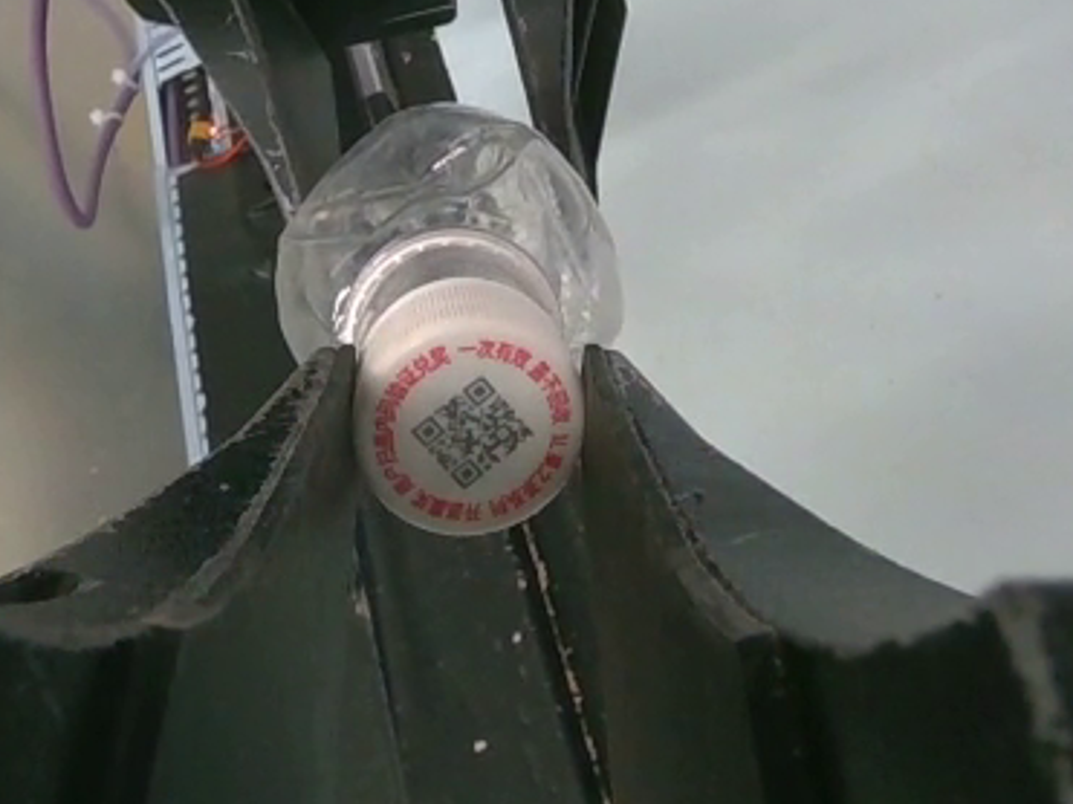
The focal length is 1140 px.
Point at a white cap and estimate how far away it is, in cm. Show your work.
Location: (464, 406)
Opposite edges: (469, 279), (469, 533)
Size in the image = 533 - 279 = 254 px
True size ≈ 3.1 cm
Depth = focal length × true size / size in the image = 1140 × 3.1 / 254 = 13.9 cm
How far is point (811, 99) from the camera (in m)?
0.469
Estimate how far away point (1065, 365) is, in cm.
38.3
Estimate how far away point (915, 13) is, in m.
0.471
